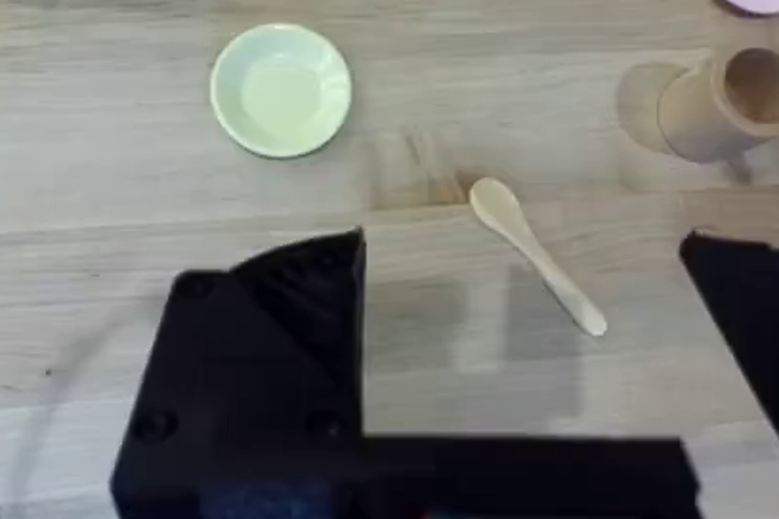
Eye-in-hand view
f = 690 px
The width of the pale yellow-green plate is 8.0 cm.
From the viewpoint of this photo, the tan-brown container is 40.7 cm away.
Seen from the camera, the wooden spoon lies at a depth of 40.1 cm.
The pale yellow-green plate lies at roughly 40.4 cm from the camera.
